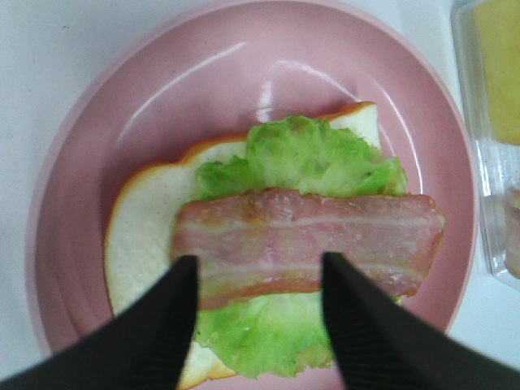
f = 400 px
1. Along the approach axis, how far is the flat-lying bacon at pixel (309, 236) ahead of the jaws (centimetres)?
4.5
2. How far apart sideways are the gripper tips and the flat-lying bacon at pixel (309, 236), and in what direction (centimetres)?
2.2 to the right
